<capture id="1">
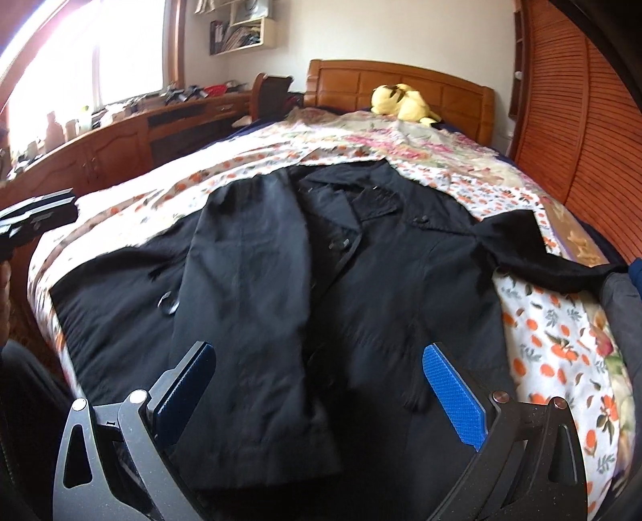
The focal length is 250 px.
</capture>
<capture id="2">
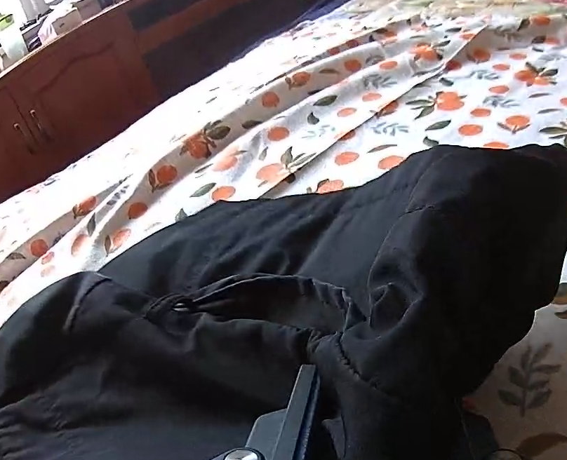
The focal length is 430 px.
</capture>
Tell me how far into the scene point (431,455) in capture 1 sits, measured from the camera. 137 mm.
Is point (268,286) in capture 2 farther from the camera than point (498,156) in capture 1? Nope.
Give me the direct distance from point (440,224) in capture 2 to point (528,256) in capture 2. 29 mm.
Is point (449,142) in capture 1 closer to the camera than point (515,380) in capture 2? Nope.
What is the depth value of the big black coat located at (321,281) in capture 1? 278 mm.
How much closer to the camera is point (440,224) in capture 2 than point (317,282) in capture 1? 173 mm.
